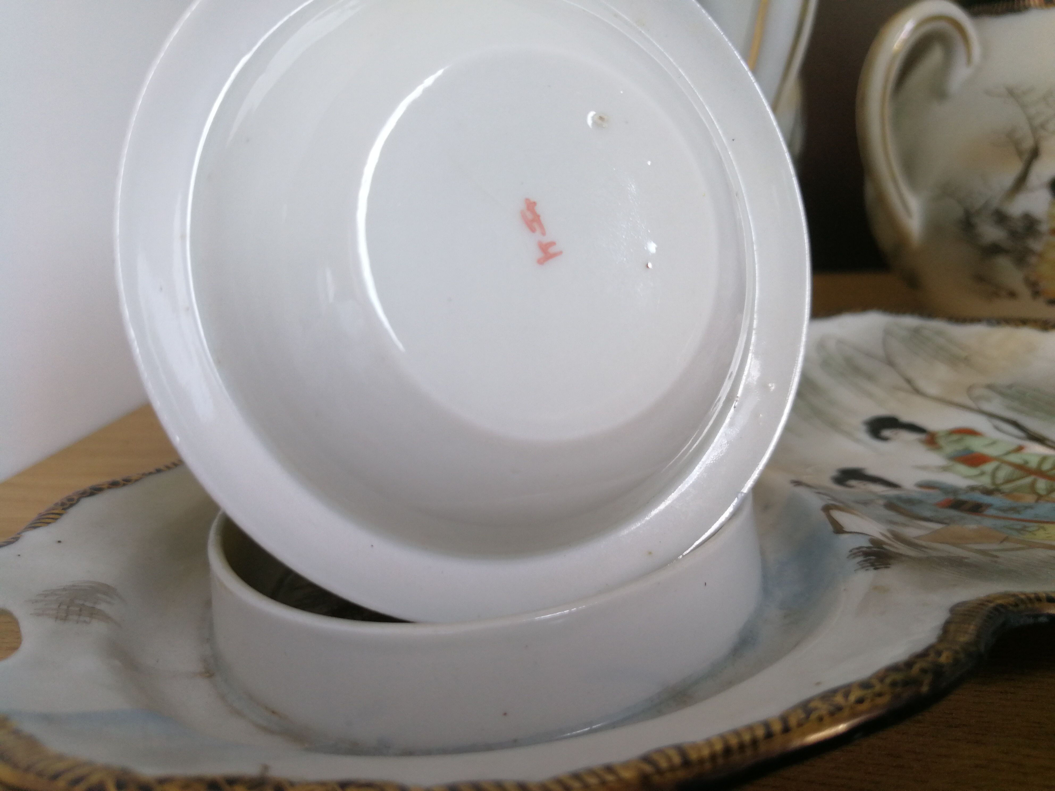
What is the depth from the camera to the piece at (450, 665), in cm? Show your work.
Opposite edges: (213, 617), (759, 603)
True size parallel to the image plane: about 10.1 cm
Size in the image = sqrt((759 - 213)^2 + (617 - 603)^2) = 546 px
Focal length: about 820 px
Distance = focal length * true size / size in the image = 820 * 10.1 / 546 = 15.2 cm
